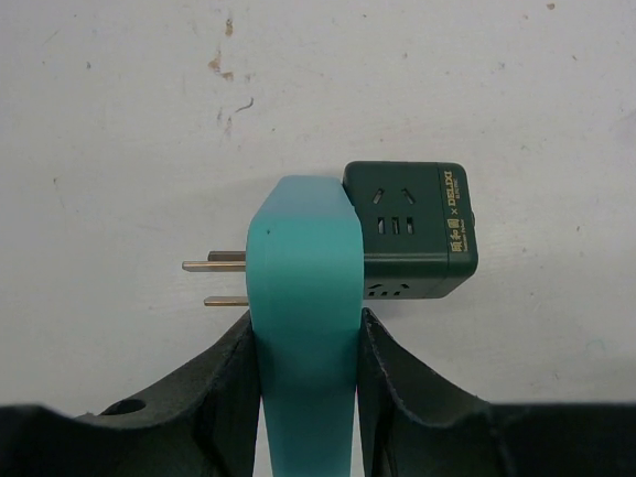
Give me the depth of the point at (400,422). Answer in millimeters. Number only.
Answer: 62
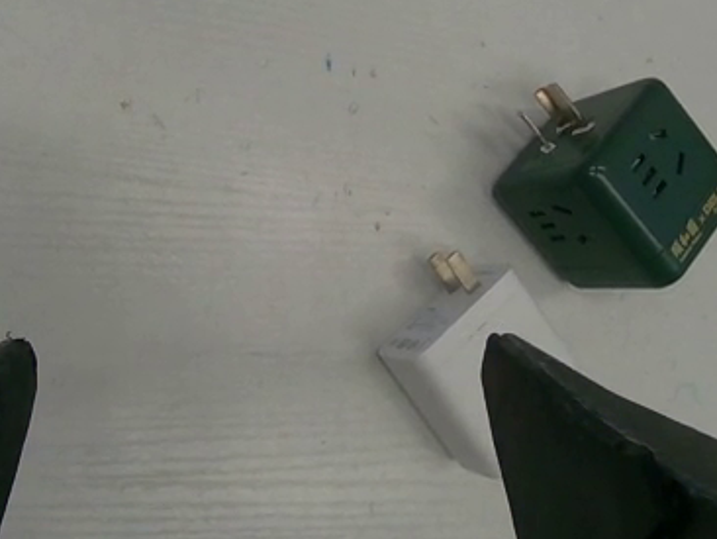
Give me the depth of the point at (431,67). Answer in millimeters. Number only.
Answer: 300
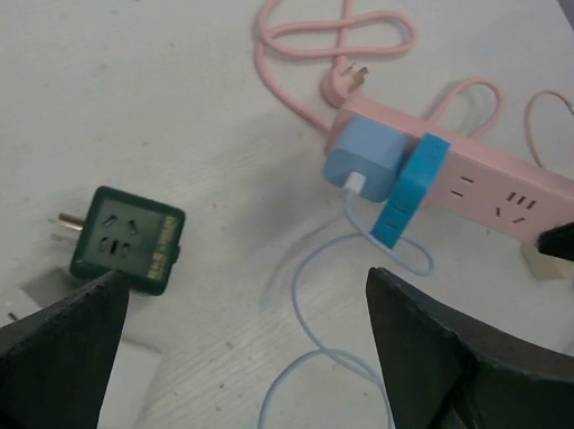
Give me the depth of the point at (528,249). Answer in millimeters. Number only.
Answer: 461
